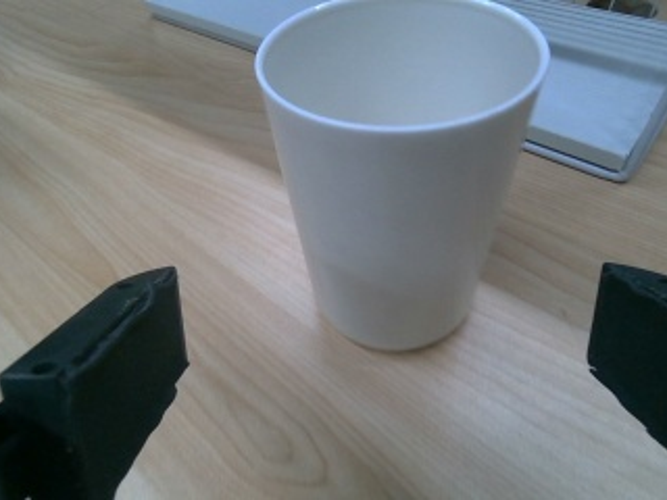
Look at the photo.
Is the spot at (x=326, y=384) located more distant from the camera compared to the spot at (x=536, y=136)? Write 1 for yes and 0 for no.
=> 0
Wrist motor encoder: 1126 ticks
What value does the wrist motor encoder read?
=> 1126 ticks
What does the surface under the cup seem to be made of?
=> Wood or wood laminate
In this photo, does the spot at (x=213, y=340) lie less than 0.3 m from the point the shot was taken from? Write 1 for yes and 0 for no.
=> 1
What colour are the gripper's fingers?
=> Black
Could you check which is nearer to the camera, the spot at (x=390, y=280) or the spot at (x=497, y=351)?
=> The spot at (x=390, y=280).
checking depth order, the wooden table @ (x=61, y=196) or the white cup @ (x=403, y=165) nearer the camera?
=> The white cup.
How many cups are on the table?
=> There is one cup on the table.
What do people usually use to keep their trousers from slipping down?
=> A belt
